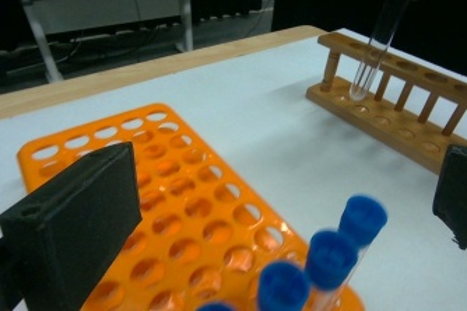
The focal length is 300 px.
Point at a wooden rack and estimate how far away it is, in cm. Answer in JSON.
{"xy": [401, 128], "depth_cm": 35.1}
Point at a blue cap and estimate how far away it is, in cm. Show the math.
Position in the image: (332, 257)
Opposite edges: (324, 288), (338, 233)
Size in pixels = sqrt((338 - 324)^2 + (288 - 233)^2) = 57 px
Real size ≈ 1.9 cm
Distance = focal length * real size / size in pixels = 300 * 1.9 / 57 = 10.0 cm
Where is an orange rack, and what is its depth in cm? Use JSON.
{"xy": [204, 241], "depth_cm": 18.0}
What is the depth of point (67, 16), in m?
1.453
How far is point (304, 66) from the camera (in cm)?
49.2
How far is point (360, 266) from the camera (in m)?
0.229
